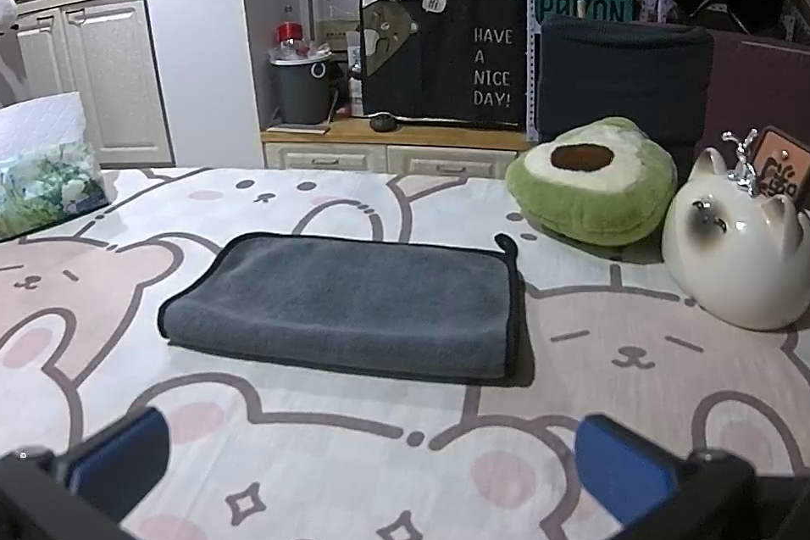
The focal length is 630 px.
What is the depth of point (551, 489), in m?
0.376
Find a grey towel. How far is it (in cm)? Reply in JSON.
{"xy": [400, 309], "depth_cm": 53.3}
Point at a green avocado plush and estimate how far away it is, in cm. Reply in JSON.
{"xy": [602, 187], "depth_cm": 56.7}
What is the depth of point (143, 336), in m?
0.539
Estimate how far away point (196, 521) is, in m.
0.369
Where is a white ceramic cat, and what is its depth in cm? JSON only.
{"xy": [739, 248], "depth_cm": 47.1}
